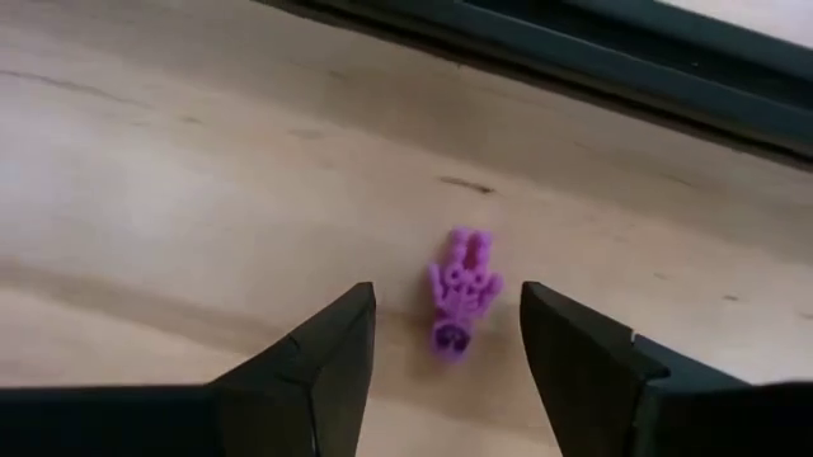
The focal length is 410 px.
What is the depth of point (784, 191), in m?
0.111
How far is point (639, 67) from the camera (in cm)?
9.8
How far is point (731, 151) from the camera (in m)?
0.110
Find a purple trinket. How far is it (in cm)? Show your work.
Location: (457, 293)
Edge pixels: (462, 227), (468, 344)
Apparent span = √((468 - 462)² + (344 - 227)²) = 117 px
True span ≈ 3.3 cm
Distance = focal length · true span / apparent span = 410 · 3.3 / 117 = 11.6 cm
